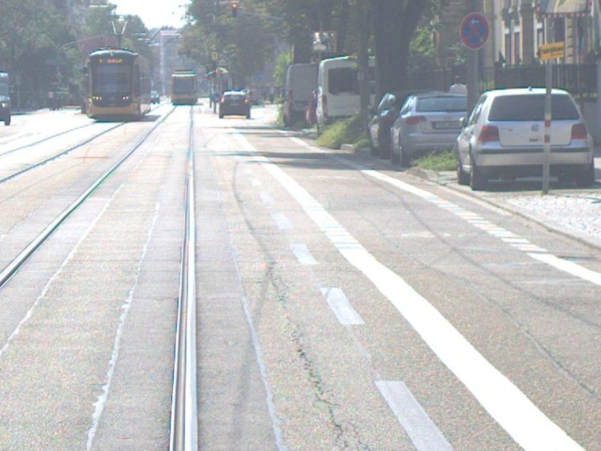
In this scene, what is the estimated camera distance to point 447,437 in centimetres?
1200

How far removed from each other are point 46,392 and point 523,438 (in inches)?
107

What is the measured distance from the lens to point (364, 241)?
26.1 m

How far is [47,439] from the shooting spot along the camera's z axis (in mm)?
11861

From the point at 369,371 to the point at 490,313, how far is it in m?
3.38

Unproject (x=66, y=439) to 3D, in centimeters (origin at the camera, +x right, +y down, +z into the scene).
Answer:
(-103, 93, 1189)

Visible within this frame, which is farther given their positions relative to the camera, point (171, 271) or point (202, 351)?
point (171, 271)

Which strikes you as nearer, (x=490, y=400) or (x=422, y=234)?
(x=490, y=400)

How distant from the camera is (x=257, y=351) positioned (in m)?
15.6

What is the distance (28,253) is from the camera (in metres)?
24.0

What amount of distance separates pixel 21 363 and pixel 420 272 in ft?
25.5

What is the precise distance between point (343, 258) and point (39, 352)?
815cm

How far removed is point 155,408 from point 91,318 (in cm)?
480

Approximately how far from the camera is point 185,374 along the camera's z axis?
1429 cm

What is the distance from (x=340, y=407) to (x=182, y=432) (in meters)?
1.25

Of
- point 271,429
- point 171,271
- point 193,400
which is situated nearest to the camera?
point 271,429

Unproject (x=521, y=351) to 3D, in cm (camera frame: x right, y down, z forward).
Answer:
(128, 73, 1583)

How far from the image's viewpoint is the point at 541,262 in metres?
23.8

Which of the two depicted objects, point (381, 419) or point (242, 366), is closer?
point (381, 419)

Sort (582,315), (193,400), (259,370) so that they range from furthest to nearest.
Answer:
(582,315) > (259,370) > (193,400)

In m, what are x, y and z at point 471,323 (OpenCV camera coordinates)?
(1.07, 0.61, 17.19)

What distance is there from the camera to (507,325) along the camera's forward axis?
17.3 meters

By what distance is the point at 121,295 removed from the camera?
19.3 m
